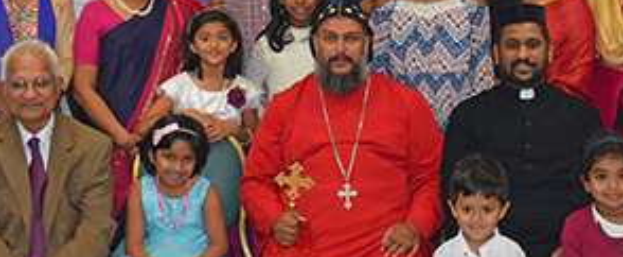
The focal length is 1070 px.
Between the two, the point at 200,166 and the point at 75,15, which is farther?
the point at 75,15

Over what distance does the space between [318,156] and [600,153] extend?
1095mm

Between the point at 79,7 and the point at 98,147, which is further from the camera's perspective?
the point at 79,7

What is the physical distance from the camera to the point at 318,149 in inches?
165

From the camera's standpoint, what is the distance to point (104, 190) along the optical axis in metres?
4.10

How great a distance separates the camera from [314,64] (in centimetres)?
452

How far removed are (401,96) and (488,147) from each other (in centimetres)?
40

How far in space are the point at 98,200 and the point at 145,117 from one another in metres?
0.56

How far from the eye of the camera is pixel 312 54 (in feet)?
14.5

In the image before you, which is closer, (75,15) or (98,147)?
(98,147)

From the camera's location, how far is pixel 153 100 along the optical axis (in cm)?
465

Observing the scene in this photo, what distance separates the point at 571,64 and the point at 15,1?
7.82 ft

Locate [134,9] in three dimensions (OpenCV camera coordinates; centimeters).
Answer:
(-78, -52, 472)

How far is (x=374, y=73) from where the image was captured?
170 inches

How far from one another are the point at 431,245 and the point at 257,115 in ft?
3.37

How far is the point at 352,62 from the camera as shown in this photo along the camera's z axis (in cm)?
415

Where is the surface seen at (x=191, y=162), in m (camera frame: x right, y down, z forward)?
(-0.45, 0.13, 4.07)

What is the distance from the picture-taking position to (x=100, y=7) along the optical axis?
4692 mm

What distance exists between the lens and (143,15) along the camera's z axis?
15.4 feet

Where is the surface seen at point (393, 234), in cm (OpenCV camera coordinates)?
(30, 39, 391)

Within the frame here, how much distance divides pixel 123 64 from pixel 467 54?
148cm
